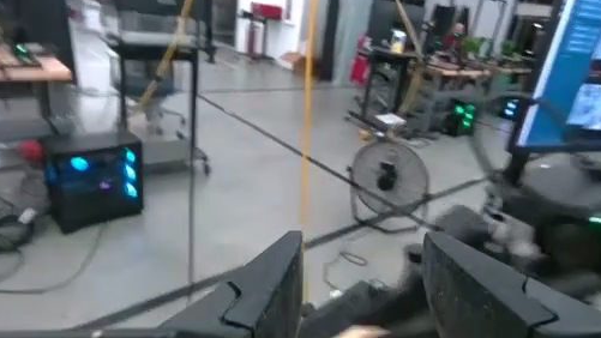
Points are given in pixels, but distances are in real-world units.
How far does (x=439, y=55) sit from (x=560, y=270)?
5.110m

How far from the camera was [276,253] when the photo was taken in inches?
3.54

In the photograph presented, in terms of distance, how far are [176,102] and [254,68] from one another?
9.439 ft

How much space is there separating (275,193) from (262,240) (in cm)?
61.4

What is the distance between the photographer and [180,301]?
5.909ft

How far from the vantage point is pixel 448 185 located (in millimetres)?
3467

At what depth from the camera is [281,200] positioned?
2822 millimetres

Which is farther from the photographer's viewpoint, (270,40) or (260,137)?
(270,40)

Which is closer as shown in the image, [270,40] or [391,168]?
[391,168]

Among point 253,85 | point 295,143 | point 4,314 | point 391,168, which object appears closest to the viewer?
point 4,314

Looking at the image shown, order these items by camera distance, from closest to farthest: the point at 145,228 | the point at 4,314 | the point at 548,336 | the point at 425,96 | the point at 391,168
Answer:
1. the point at 548,336
2. the point at 4,314
3. the point at 145,228
4. the point at 391,168
5. the point at 425,96

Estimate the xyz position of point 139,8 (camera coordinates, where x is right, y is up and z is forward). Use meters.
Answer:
(-1.019, 1.017, 2.531)

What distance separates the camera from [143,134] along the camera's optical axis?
3394mm

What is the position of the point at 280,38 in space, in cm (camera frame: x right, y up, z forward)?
(-33.3, 216.3, 652.2)

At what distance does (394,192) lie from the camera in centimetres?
268.6

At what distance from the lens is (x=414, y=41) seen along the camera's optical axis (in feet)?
13.897

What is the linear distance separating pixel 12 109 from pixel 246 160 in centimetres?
163.1

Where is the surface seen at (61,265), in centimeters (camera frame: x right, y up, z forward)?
(-115.7, -47.0, 193.3)

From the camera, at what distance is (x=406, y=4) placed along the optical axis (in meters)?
4.413

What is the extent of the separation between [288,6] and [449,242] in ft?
22.271

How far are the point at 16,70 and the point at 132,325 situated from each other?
1374 millimetres

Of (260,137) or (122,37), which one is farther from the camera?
(260,137)

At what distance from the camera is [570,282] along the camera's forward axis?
0.929ft
